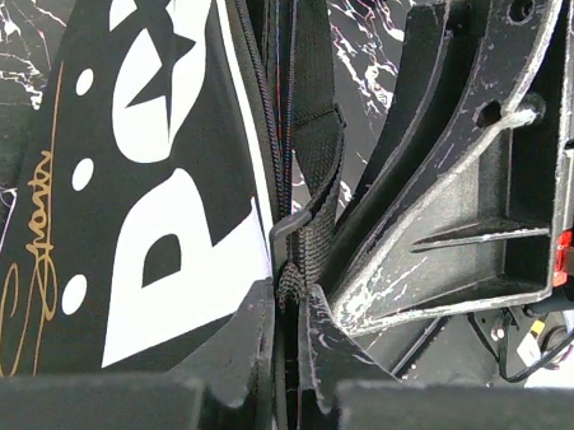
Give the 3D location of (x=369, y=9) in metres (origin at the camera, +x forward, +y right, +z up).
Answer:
(0.564, 0.093, 0.232)

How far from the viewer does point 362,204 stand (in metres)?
0.165

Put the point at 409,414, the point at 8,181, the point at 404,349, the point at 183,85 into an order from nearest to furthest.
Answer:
the point at 409,414 → the point at 183,85 → the point at 8,181 → the point at 404,349

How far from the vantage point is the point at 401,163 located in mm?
165

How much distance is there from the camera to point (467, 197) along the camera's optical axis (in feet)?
0.550

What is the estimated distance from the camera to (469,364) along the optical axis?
0.489 metres

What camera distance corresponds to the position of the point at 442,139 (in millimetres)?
158

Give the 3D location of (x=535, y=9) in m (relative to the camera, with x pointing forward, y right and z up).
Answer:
(0.143, 0.072, 0.059)

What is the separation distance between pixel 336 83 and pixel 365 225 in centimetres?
37.2

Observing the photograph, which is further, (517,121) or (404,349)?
(404,349)

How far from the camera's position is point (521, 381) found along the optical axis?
0.520 metres

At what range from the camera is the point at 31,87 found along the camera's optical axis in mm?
348

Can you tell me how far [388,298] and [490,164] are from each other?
0.193 ft

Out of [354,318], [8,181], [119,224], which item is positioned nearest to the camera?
[354,318]

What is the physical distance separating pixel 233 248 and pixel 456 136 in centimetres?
7.9

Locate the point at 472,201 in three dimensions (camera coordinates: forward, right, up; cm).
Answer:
(16.9, 6.4, 0.5)

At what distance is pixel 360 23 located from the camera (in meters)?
0.549

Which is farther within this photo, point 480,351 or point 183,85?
point 480,351

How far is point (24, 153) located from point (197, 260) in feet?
0.729

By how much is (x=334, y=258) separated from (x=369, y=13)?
18.84 inches

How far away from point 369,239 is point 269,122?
4.9 centimetres

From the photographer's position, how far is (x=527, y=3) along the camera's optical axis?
0.148 meters

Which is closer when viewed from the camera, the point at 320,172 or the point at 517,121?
the point at 517,121
